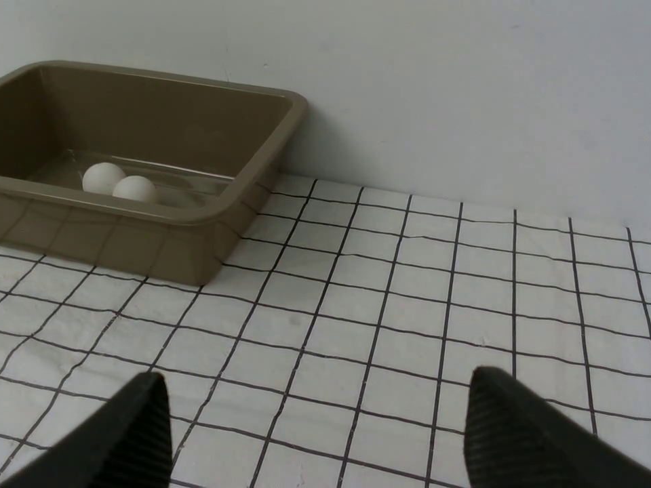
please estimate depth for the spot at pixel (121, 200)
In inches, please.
17.2 in
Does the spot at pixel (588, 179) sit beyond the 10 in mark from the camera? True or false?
True
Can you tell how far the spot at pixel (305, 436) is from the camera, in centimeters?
39.1 cm
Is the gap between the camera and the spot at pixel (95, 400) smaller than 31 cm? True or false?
False
